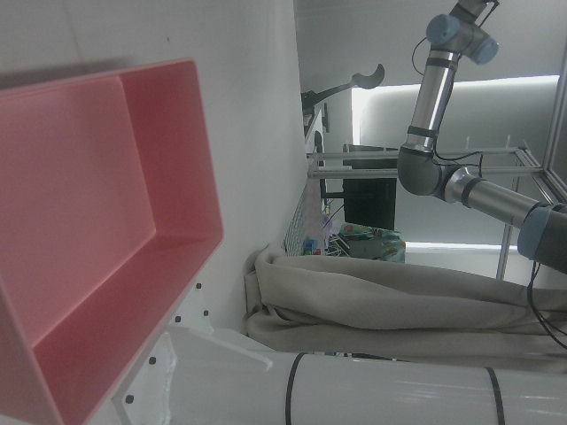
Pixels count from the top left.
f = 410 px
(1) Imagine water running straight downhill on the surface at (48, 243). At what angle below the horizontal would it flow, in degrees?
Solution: 1
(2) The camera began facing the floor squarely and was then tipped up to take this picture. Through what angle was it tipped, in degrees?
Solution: 76
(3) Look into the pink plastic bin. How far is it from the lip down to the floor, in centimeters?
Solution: 10
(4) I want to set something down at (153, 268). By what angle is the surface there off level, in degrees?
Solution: 88
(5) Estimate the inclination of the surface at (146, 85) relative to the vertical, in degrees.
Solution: 0
